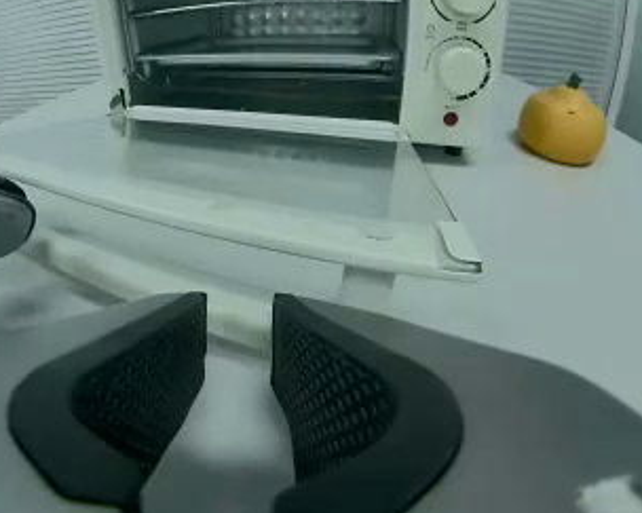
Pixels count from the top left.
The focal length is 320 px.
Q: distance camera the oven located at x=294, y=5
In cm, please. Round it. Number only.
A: 38
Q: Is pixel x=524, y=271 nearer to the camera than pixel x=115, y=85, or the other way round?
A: pixel x=524, y=271
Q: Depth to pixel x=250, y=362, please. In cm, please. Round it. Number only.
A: 15
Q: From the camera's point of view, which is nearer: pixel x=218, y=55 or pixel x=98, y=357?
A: pixel x=98, y=357
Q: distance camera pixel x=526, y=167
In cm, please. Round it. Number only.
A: 30
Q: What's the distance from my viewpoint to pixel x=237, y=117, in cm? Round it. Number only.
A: 29
